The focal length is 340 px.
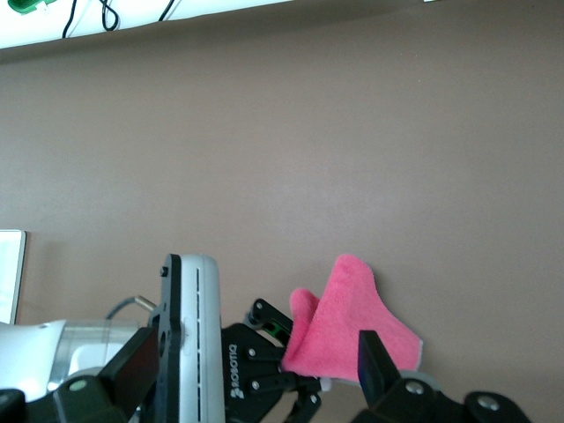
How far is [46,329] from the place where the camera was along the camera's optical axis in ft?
0.918

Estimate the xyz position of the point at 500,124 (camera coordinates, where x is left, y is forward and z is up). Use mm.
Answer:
(-290, 451, 118)

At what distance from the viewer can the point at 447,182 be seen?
1.512 ft

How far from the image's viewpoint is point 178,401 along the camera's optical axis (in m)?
0.198

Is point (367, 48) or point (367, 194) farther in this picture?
point (367, 48)

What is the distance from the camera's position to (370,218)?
48.4cm

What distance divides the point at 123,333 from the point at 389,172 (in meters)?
0.383

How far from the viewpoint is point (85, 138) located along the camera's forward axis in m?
0.673

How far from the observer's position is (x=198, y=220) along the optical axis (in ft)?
1.859

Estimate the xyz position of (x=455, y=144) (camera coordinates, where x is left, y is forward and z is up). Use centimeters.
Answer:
(-23.4, 46.5, 9.3)

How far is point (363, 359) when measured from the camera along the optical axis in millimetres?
138

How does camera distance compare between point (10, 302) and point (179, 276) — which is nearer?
point (179, 276)

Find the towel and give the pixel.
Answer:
(352, 330)

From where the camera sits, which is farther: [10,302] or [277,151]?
[10,302]

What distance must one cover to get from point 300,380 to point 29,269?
0.640 m

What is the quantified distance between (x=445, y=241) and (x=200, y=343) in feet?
1.165

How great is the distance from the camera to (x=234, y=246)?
1.772 ft

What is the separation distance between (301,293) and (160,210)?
0.350 meters
